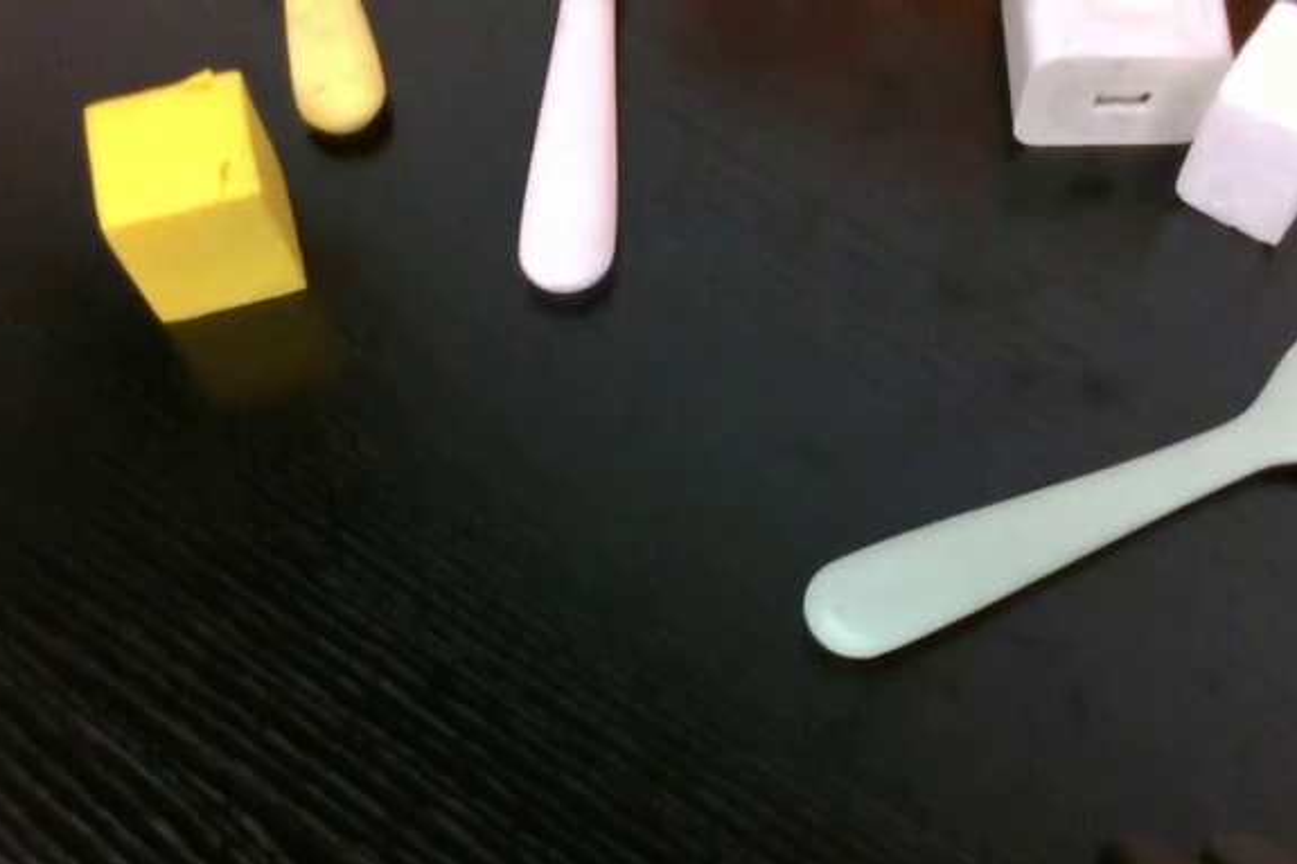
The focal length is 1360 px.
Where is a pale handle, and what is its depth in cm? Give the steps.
Position in the image: (571, 192)
Endpoints: (535, 146), (616, 146)
Size in pixels = 616 − 535 = 81 px
Real size ≈ 2.0 cm
Depth = focal length × real size / size in pixels = 1360 × 2.0 / 81 = 33.6 cm
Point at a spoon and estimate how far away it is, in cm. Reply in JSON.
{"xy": [912, 585], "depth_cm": 28.9}
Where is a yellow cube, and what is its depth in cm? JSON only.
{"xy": [190, 197], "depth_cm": 29.9}
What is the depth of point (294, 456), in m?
0.313
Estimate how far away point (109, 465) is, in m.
0.314
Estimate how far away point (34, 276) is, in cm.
33.6
